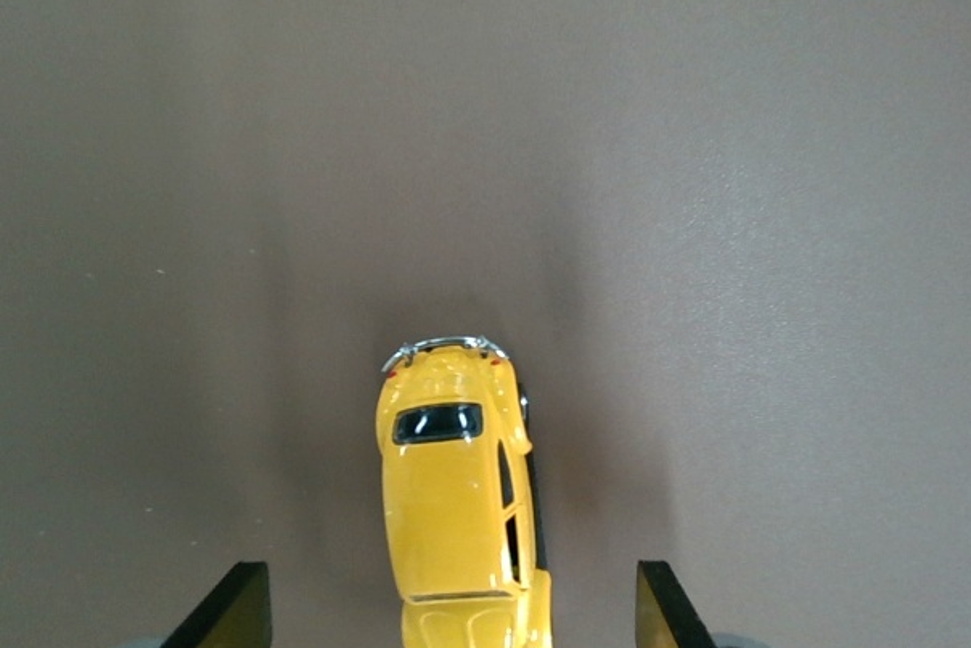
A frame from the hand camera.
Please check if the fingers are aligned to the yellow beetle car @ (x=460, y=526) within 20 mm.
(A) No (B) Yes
(B) Yes
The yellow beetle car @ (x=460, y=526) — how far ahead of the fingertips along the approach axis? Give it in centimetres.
0.9 cm
